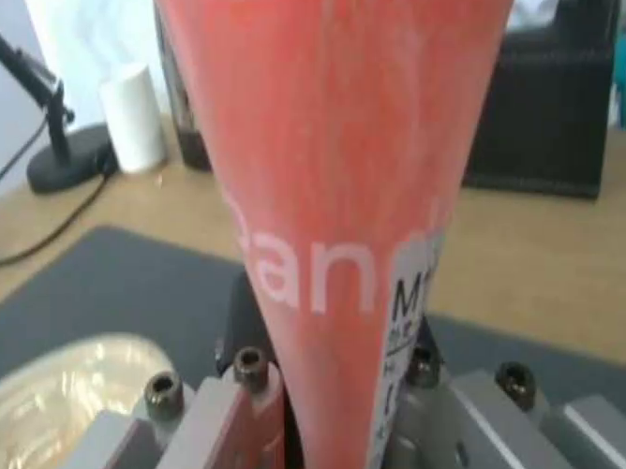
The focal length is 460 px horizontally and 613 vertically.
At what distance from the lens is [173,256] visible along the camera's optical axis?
0.421 m

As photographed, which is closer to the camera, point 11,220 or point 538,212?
point 538,212

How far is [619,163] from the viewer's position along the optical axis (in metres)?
0.411

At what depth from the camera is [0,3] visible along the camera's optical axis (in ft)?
2.872

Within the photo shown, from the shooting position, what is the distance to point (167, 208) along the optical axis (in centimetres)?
50.0

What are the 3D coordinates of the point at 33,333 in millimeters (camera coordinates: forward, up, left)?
(373, -65, 242)

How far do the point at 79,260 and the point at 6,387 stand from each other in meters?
0.250

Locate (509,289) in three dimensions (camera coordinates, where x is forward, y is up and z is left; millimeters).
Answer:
(320, -28, -133)

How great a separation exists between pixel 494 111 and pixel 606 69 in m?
0.077

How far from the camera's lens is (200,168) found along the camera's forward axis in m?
0.558

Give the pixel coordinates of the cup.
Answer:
[341,117]

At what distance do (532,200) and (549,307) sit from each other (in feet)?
0.365

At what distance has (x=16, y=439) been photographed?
213mm

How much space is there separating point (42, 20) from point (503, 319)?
999 millimetres

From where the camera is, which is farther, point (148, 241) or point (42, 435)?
point (148, 241)

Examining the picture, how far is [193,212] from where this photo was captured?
482mm

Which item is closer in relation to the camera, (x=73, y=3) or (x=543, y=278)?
(x=543, y=278)

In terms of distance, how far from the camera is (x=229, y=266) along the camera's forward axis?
395 mm
